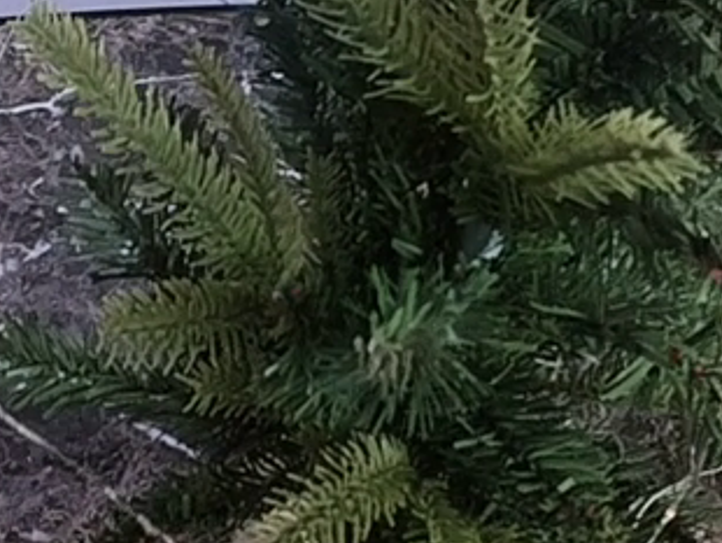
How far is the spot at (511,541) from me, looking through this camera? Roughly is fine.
~7 in.

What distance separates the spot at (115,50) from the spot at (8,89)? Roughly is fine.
~4 in.

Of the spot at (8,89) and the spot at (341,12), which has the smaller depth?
The spot at (341,12).

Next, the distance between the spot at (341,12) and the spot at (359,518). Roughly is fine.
~4 in.

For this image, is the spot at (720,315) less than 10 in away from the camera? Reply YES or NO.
YES.

